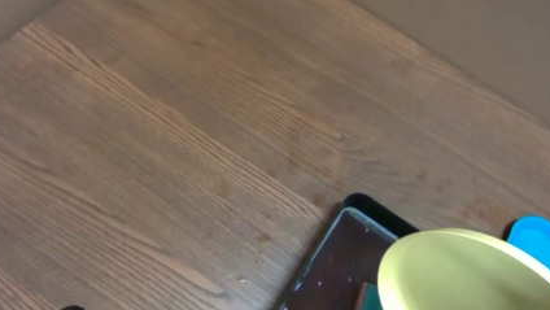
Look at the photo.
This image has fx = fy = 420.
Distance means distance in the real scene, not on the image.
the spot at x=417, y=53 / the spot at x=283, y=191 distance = 36.3 centimetres.
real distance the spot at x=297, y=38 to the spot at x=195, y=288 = 42.9 centimetres.
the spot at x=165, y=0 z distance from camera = 69.9 centimetres.
